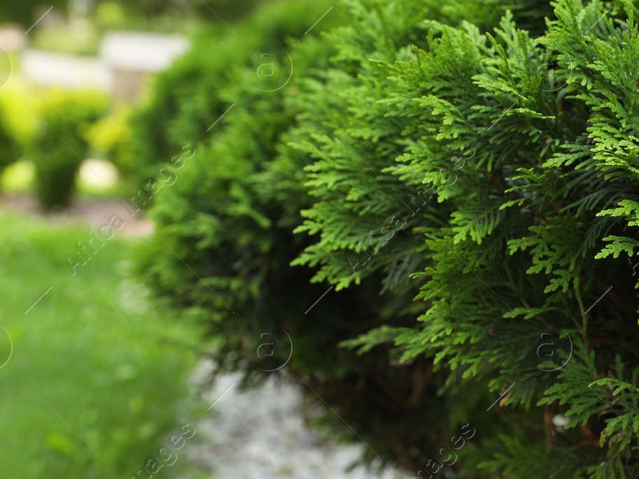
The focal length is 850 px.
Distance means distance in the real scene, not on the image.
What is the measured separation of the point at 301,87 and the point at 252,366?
3.77 ft

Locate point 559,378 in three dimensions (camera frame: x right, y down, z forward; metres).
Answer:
(0.60, 0.35, 2.07)

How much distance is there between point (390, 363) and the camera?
10.9 ft

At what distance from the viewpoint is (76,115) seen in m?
13.4

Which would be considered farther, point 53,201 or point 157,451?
point 53,201

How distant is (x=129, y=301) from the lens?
26.1ft

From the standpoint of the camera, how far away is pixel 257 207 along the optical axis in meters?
3.28

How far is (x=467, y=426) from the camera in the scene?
3.09 meters

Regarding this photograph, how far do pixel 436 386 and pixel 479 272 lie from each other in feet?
4.37

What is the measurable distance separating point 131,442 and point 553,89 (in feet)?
14.0

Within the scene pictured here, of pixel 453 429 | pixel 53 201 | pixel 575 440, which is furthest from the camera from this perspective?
pixel 53 201

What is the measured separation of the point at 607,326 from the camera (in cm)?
211

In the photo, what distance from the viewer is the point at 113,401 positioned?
6.09 meters

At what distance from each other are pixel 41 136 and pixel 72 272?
4.82 meters

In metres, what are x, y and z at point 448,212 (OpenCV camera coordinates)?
(0.35, -0.07, 2.29)

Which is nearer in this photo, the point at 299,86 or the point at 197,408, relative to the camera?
the point at 299,86

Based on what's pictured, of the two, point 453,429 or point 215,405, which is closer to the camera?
point 453,429

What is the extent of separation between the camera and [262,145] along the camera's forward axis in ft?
11.1

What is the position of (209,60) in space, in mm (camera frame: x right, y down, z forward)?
(-881, -1451, 6919)

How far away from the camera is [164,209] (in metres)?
3.51

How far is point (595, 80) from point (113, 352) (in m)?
5.71

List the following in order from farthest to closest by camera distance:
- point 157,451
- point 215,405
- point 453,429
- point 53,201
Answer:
point 53,201 → point 215,405 → point 157,451 → point 453,429

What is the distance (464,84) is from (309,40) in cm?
161
